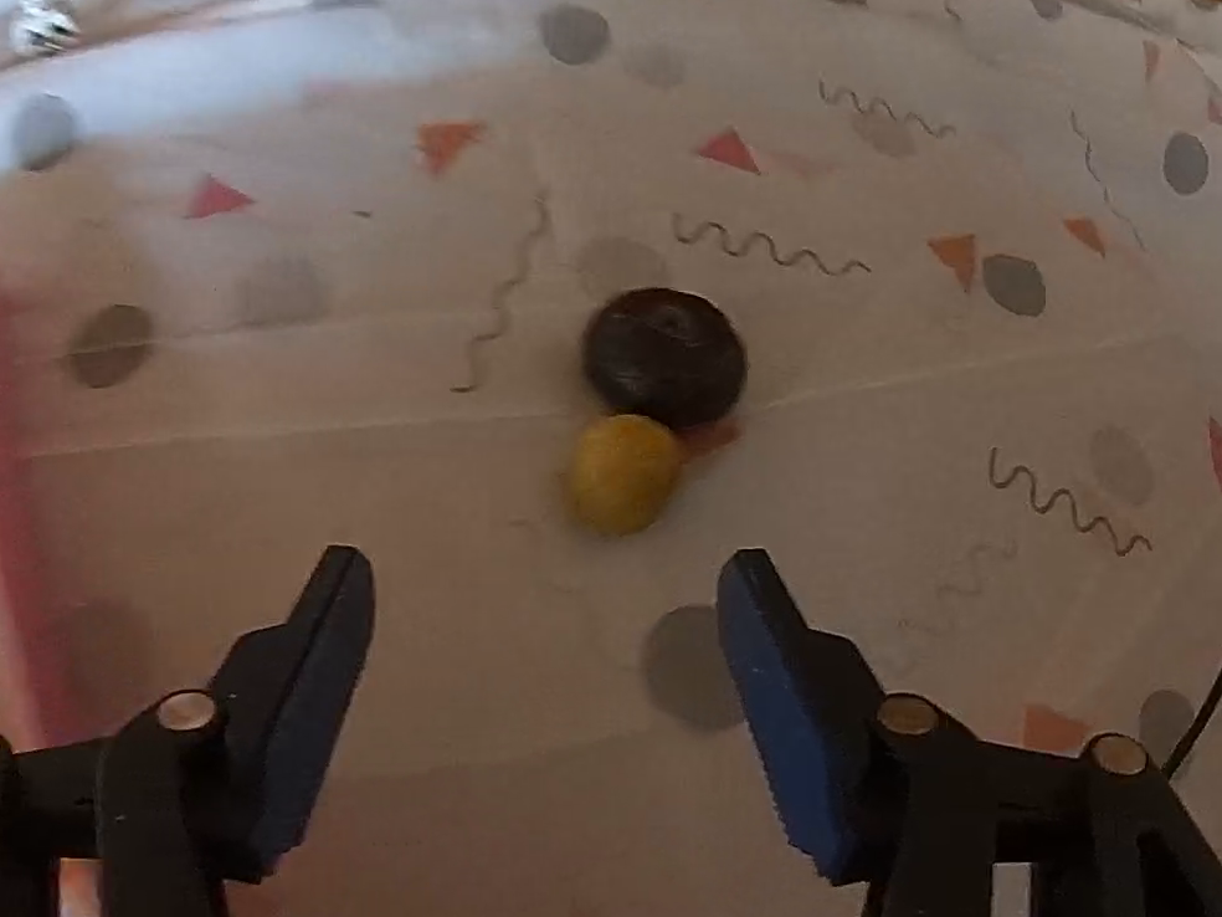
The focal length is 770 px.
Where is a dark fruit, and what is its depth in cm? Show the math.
Pixel: (662, 355)
Edges: (586, 329), (743, 382)
Apparent span = √((743 − 586)² + (382 − 329)²) = 166 px
Real span ≈ 4.3 cm
Depth = focal length × real span ÷ apparent span = 770 × 4.3 ÷ 166 = 19.9 cm
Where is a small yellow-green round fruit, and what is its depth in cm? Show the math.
Pixel: (627, 457)
Edges: (603, 533), (642, 417)
Apparent span = √((642 − 603)² + (533 − 417)²) = 122 px
Real span ≈ 2.9 cm
Depth = focal length × real span ÷ apparent span = 770 × 2.9 ÷ 122 = 18.3 cm
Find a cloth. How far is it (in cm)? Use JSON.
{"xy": [297, 244], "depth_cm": 23.0}
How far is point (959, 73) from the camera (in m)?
0.299
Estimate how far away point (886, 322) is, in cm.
23.0
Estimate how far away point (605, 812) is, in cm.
14.2
